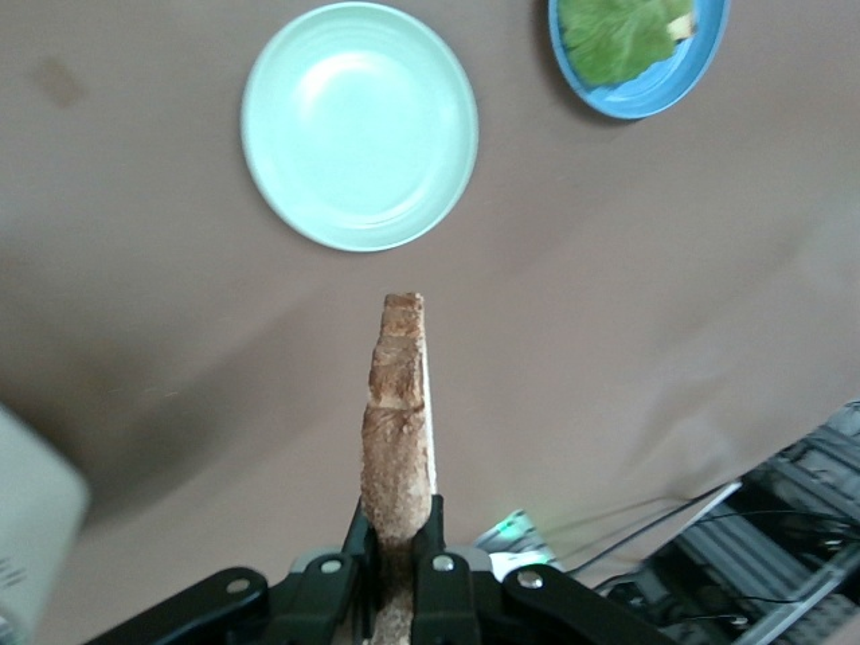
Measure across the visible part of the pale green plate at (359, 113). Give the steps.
Actual size: about 20.3 cm
Edges: (242, 126), (477, 126)
Size in pixels = 477 - 242 = 235 px
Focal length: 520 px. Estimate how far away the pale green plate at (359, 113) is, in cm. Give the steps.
Depth = focal length * actual size / size in pixels = 520 * 20.3 / 235 = 44.9 cm
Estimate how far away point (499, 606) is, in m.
0.109
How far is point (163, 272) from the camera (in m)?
0.447
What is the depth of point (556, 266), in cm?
57.9
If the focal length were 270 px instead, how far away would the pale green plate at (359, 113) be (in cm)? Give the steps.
Depth = focal length * actual size / size in pixels = 270 * 20.3 / 235 = 23.3 cm
